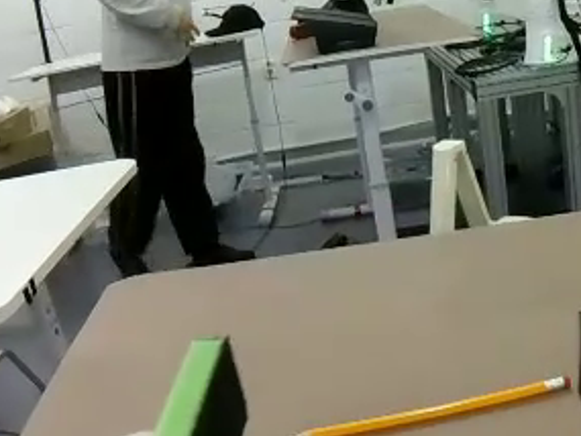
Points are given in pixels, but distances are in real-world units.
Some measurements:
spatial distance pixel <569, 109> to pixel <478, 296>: 1.77 m
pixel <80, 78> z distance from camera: 3.39 m
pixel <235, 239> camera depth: 3.31 m
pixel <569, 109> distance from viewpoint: 2.17 m
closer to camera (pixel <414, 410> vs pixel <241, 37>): Pixel <414, 410>
